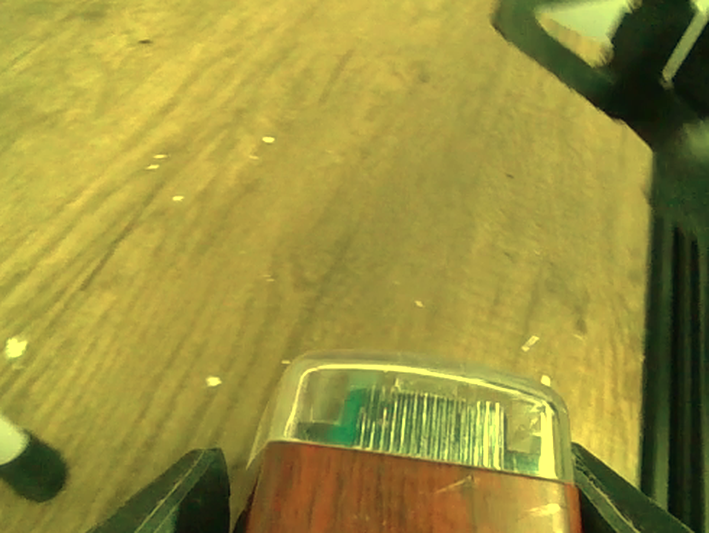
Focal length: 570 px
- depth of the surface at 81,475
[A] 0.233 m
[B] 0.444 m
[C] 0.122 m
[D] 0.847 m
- A
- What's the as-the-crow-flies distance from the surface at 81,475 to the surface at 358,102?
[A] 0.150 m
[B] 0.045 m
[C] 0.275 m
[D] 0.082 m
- C
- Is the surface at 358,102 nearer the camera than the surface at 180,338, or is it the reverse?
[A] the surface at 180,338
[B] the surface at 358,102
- A
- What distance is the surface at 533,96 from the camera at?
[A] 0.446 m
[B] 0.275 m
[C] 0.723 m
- A
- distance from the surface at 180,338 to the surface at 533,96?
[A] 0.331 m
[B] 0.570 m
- A
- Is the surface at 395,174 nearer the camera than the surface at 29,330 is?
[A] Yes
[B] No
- B
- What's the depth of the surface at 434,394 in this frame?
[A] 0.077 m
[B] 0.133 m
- A
